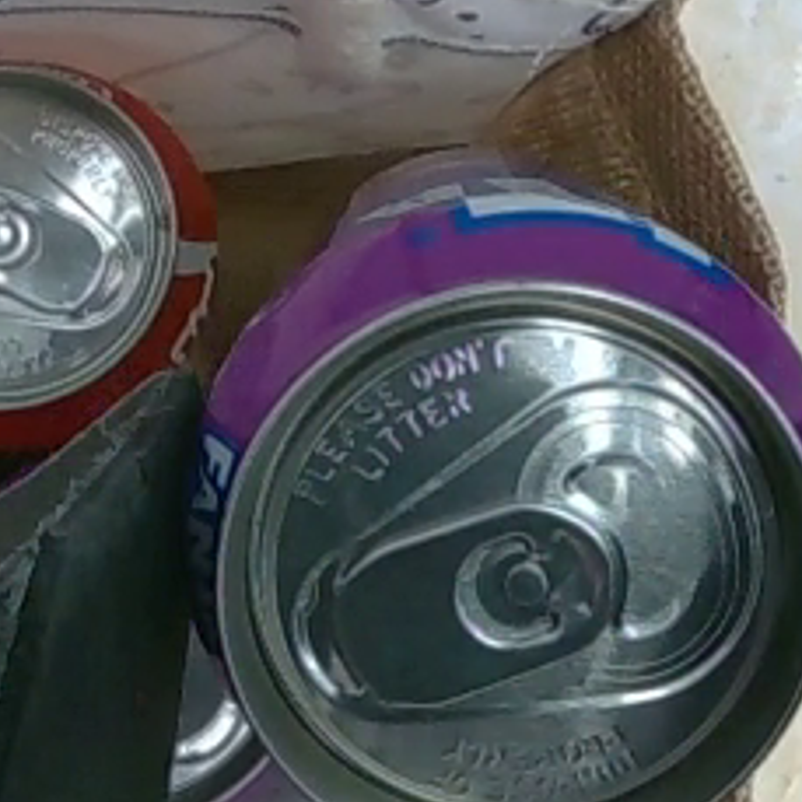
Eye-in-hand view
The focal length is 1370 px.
Question: Is the breadth of the purple Fanta can at [509, 520] smaller than 14 cm? True or false?
Answer: true

Question: Distance of the purple Fanta can at [509, 520] from the lens (centimeters)? Leave out the unit.
Answer: 11.6

Question: How far back from the lens is the red Coca-Cola can at [12, 222] (centimeters)? Leave out the unit.
Answer: 21.1

